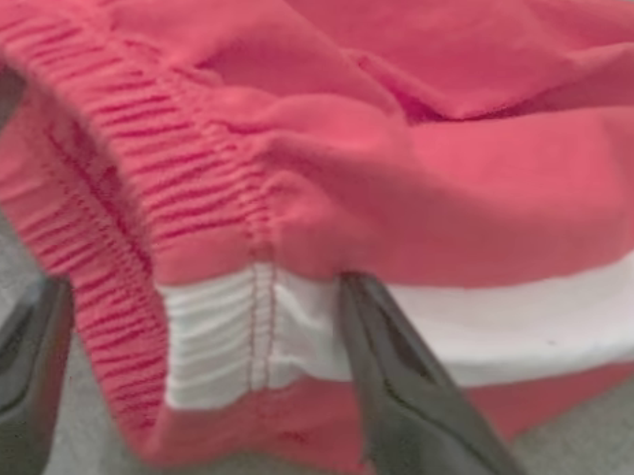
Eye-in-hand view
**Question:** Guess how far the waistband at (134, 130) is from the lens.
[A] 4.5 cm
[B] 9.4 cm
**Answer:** B

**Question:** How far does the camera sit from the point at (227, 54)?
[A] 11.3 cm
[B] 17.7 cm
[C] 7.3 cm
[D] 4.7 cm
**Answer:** A

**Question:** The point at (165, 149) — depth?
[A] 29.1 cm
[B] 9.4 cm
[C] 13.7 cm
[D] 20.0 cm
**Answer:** B

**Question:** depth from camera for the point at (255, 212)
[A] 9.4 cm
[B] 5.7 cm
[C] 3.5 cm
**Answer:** A

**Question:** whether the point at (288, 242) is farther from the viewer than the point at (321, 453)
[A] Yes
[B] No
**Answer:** B

